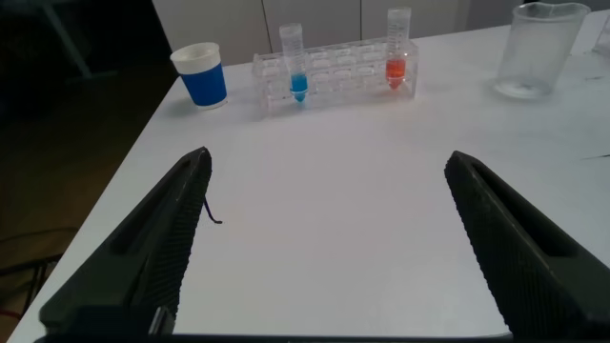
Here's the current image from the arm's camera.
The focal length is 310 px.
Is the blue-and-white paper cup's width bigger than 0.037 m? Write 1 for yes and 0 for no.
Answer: 1
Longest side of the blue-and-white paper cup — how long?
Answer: Approx. 0.105 m
